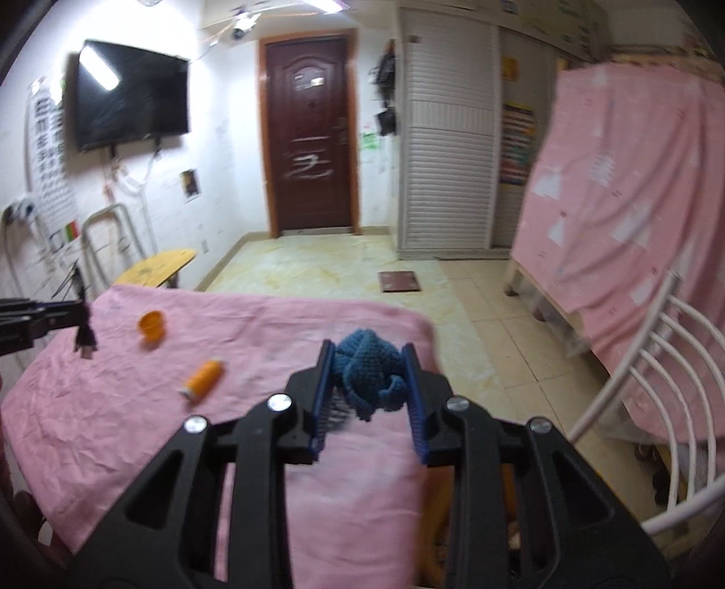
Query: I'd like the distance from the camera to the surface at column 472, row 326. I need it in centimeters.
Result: Approximately 145.0 centimeters
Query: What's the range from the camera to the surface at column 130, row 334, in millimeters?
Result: Approximately 275 millimeters
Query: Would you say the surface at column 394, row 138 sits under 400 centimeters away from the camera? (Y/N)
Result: Y
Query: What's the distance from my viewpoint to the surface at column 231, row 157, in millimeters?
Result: Approximately 2178 millimeters
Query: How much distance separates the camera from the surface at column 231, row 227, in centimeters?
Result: Approximately 230.5 centimeters
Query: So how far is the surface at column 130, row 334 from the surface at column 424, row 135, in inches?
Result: Approximately 76.6 inches
